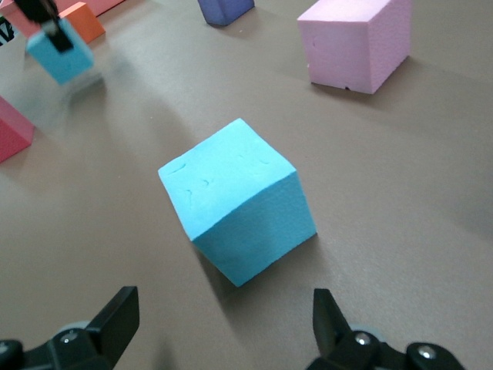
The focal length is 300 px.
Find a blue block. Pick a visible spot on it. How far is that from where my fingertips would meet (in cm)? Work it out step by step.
Where the fingertips would meet: at (228, 294), depth ≈ 16.4 cm
Blue block: at (239, 200), depth ≈ 14.3 cm
Forward = object depth - fingertip depth = 14.3 - 16.4 = -2.1 cm
Right of the fingertips ≈ 0.6 cm
Down from the fingertips ≈ -5.3 cm
Total distance = sqrt(forward^2 + right^2 + down^2) = sqrt((-2.1)^2 + 0.6^2 + (-5.3)^2) = 5.7 cm
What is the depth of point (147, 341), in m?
0.18
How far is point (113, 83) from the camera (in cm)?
46.0
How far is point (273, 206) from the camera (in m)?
0.15
